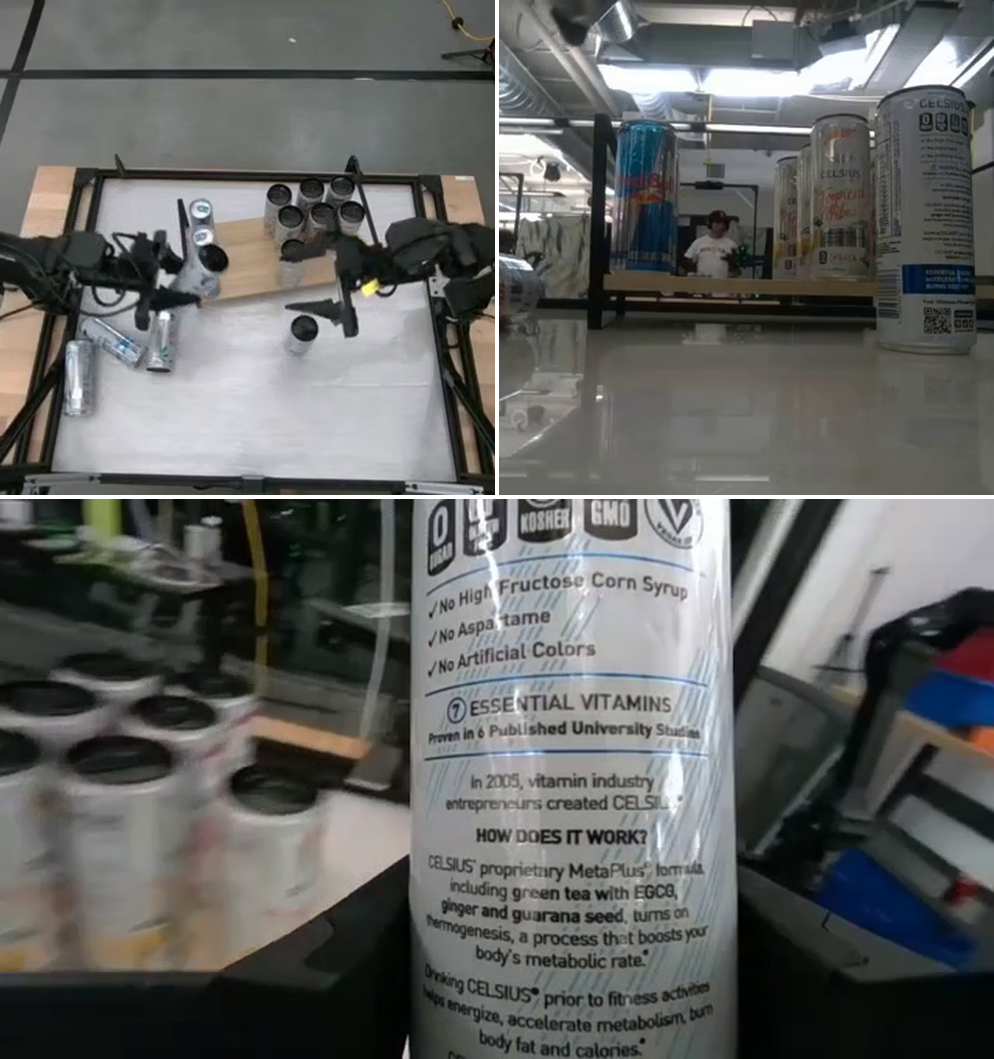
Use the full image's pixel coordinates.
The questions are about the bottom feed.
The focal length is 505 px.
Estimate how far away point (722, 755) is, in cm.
7.8
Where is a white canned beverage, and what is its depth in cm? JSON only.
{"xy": [567, 809], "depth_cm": 6.9}
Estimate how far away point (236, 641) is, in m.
2.367
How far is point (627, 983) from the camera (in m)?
0.067
